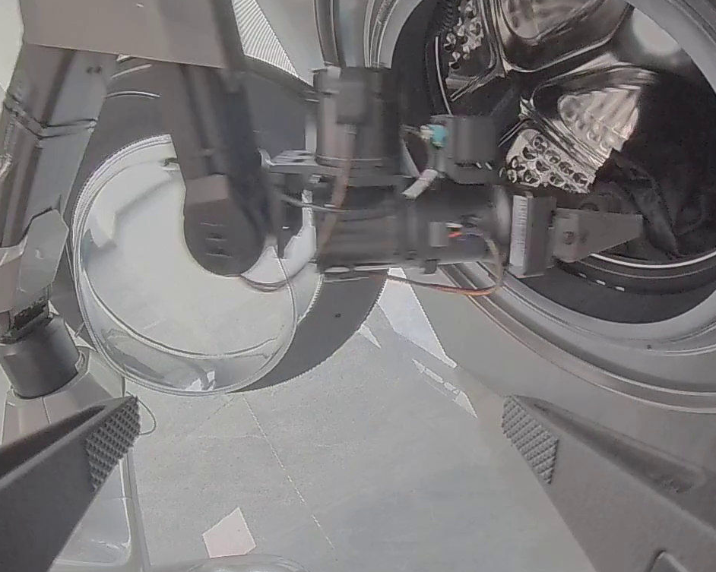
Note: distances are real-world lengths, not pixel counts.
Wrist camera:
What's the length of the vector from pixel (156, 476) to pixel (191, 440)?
12.3 centimeters.

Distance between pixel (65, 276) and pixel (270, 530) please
54.1 centimeters.

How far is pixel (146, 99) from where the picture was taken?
32.0 centimeters.

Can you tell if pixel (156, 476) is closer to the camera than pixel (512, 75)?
Nope.

